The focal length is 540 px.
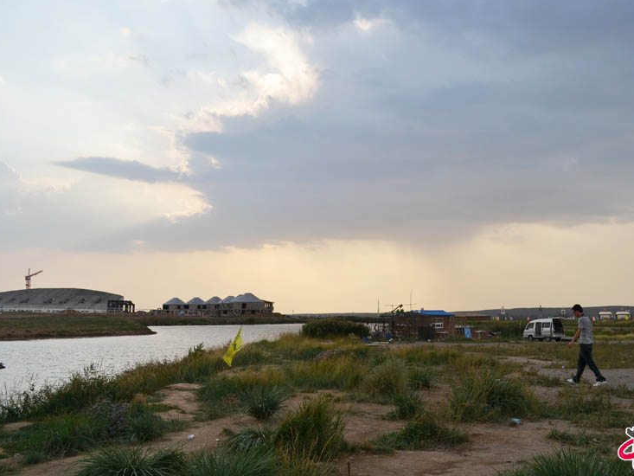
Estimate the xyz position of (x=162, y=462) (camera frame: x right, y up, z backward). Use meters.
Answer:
(-1.79, -2.61, -6.31)

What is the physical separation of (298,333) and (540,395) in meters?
29.0

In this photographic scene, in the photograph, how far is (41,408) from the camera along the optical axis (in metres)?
11.6

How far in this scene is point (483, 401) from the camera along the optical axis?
9740 mm

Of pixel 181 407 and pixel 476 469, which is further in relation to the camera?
pixel 181 407

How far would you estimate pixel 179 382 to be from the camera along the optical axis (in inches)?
649

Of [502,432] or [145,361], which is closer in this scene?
[502,432]

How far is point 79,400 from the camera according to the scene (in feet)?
39.4

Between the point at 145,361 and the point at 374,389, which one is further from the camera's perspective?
the point at 145,361

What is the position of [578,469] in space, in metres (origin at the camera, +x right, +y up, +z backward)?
(2.20, -1.95, -4.40)

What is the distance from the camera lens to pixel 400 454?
23.8 feet

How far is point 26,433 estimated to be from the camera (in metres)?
9.47

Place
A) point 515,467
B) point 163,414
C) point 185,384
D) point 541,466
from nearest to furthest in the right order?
1. point 541,466
2. point 515,467
3. point 163,414
4. point 185,384

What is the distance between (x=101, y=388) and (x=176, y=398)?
5.59ft

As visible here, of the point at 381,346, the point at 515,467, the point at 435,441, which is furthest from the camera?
the point at 381,346

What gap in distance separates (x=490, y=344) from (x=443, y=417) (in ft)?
83.6

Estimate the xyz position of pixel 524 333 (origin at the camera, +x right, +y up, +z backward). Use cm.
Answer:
(1569, -726, -3976)

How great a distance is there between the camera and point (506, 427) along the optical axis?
29.2 ft

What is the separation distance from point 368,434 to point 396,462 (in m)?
1.54

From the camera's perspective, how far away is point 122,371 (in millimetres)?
21794

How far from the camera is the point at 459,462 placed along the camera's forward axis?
6.74 m

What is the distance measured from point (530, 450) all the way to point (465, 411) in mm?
2292

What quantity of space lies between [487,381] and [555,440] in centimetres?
252
